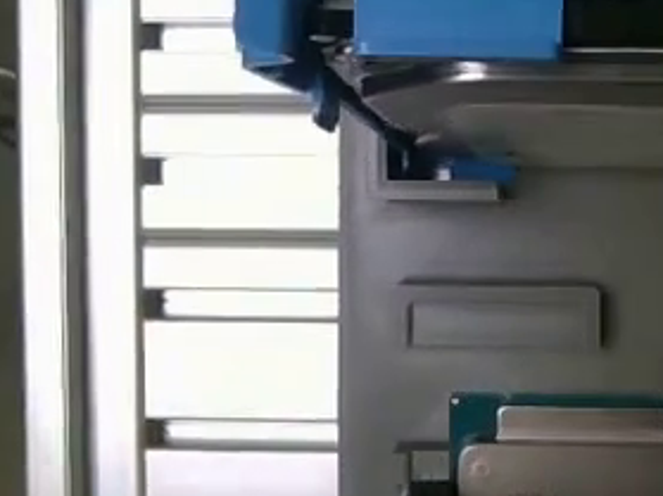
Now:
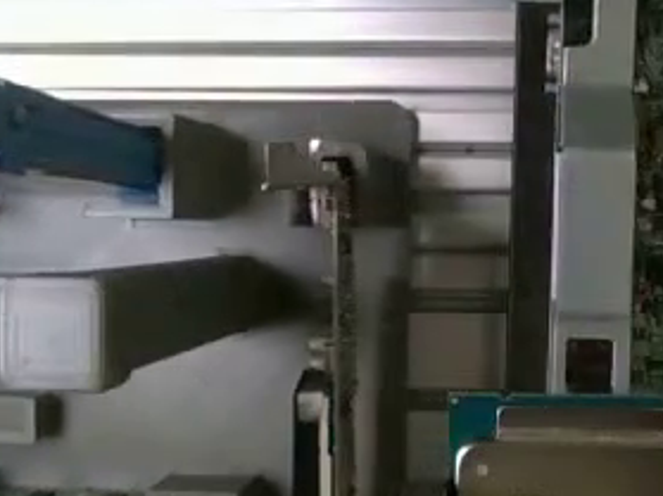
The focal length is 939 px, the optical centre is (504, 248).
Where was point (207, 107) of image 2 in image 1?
out of view
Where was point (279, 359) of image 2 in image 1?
out of view
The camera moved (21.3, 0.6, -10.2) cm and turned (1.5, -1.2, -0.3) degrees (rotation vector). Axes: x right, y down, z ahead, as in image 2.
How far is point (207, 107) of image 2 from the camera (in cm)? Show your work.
Same point in image 1: out of view, so can't triangulate
Estimated depth ≈ 37.0 cm
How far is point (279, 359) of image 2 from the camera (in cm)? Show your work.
Same point in image 1: out of view, so can't triangulate
Estimated depth ≈ 36.5 cm
